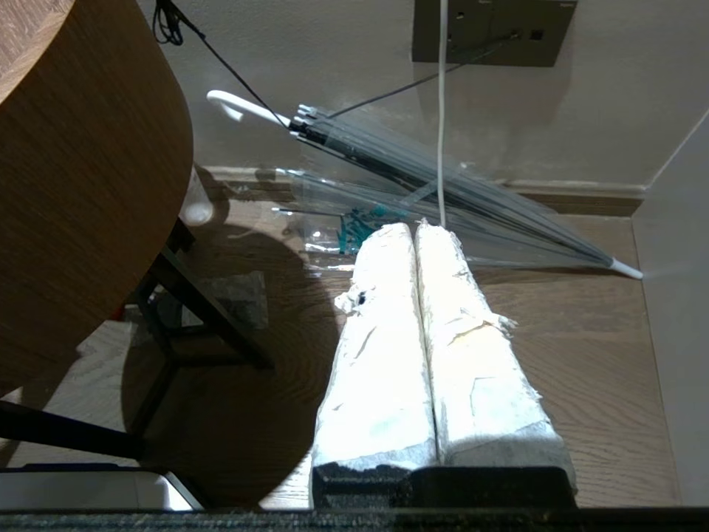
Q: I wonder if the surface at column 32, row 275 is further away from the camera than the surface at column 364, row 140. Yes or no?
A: No
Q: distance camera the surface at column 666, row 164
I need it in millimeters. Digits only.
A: 711
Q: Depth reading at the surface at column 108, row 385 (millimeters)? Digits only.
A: 756
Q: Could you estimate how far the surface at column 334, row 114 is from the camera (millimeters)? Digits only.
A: 665
